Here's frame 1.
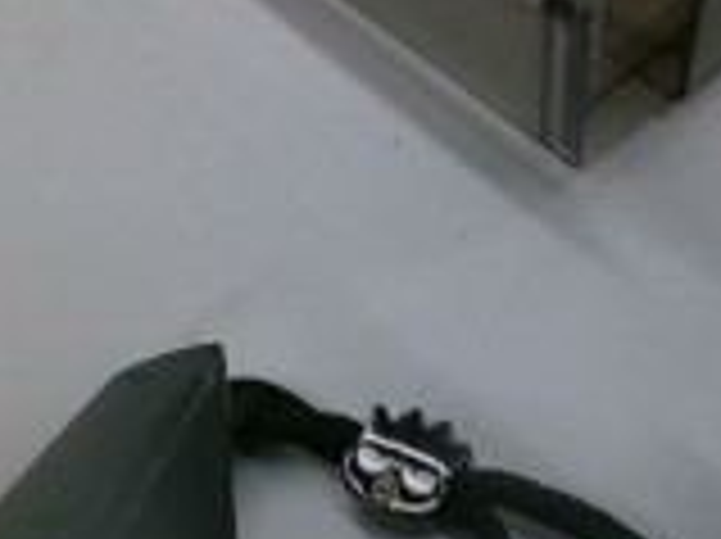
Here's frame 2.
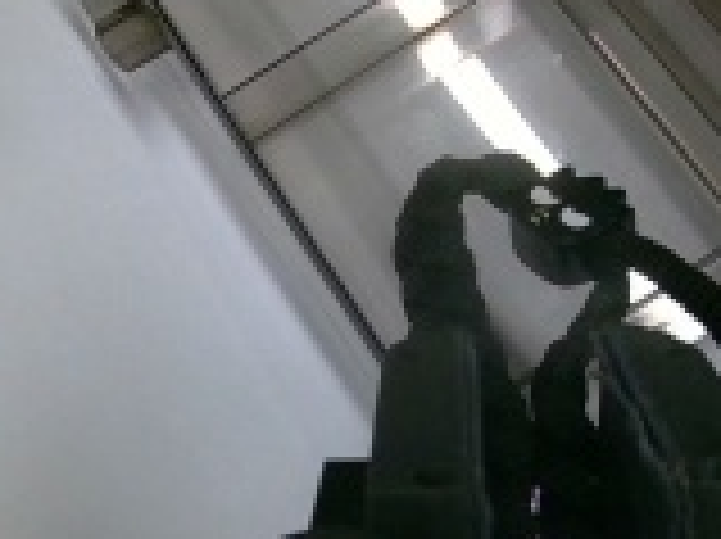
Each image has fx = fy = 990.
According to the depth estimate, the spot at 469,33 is 193 mm from the camera.
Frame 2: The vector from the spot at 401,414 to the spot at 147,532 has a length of 102 mm.
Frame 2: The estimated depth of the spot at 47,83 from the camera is 204 mm.
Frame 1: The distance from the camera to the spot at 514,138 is 154 mm.
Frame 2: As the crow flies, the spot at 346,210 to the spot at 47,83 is 67 mm.
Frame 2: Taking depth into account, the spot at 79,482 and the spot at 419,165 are 83 mm apart.
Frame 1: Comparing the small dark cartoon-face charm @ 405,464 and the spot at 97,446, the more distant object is the small dark cartoon-face charm @ 405,464.
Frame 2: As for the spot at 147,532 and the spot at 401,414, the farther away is the spot at 147,532.
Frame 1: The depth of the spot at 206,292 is 147 mm.
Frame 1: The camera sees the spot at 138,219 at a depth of 156 mm.
